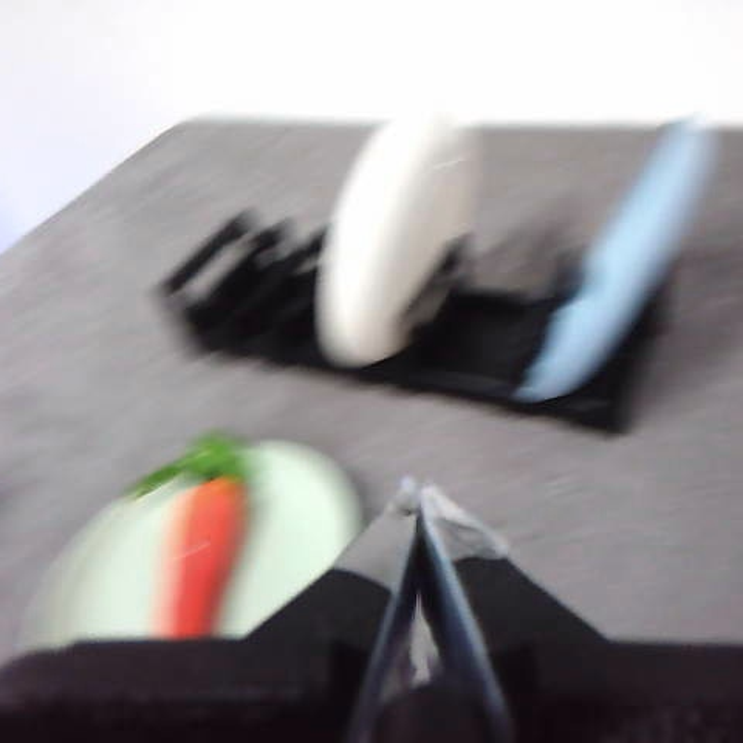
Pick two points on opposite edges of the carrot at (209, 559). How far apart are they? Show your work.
Real size ≈ 4.1 cm
Opposite edges: (170, 550), (233, 565)
Apparent size = √((233 − 170)² + (565 − 550)²) = 65 px
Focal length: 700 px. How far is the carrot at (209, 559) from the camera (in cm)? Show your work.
Distance from the camera = focal length × real size / apparent size = 700 × 4.1 / 65 = 44.2 cm
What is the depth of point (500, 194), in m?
0.731
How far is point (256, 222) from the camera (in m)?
0.799
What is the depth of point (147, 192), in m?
0.912
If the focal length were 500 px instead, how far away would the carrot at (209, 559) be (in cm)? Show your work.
Distance from the camera = focal length × real size / apparent size = 500 × 4.1 / 65 = 31.5 cm
